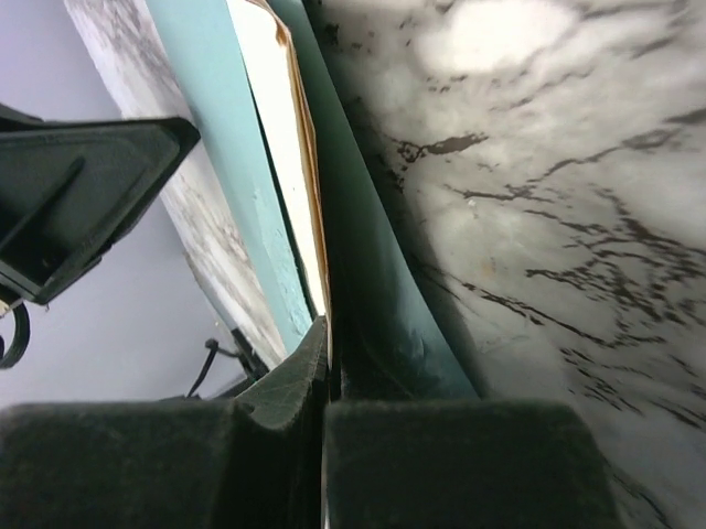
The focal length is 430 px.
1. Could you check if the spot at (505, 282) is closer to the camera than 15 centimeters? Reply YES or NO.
YES
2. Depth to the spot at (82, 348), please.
63.7 centimeters
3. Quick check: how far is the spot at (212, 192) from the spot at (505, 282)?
21.2 centimeters
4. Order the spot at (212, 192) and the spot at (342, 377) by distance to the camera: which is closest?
the spot at (342, 377)
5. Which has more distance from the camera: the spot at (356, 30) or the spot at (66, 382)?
the spot at (66, 382)
